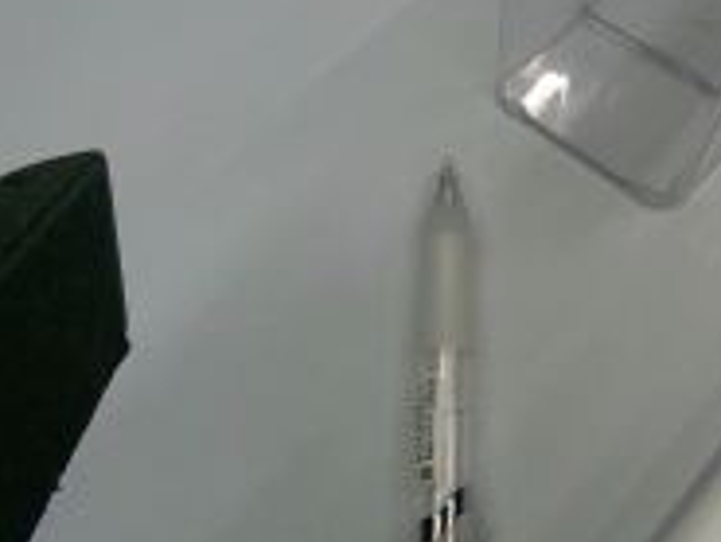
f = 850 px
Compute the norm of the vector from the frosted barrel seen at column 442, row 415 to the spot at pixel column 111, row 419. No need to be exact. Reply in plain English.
A straight line from the frosted barrel seen at column 442, row 415 to the spot at pixel column 111, row 419 would be 8 centimetres long.
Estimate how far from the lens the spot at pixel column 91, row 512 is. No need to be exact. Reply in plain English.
The depth of the spot at pixel column 91, row 512 is 19 centimetres.
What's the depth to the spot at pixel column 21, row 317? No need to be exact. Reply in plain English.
The depth of the spot at pixel column 21, row 317 is 8 centimetres.
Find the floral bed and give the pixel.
This photo doesn't show any floral bed.
